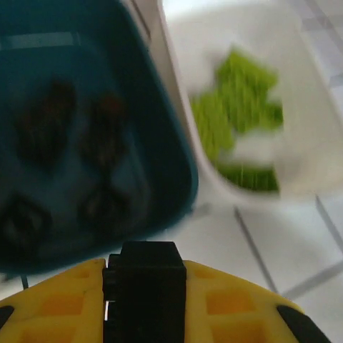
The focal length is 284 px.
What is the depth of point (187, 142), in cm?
21.2
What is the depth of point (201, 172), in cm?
21.2
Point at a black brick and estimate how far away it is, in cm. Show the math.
Pixel: (142, 279)
Opposite edges: (104, 292), (186, 292)
Apparent size = 186 - 104 = 82 px
Physical size ~ 2.1 cm
Distance from the camera = focal length * physical size / apparent size = 284 * 2.1 / 82 = 7.3 cm
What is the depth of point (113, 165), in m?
0.246
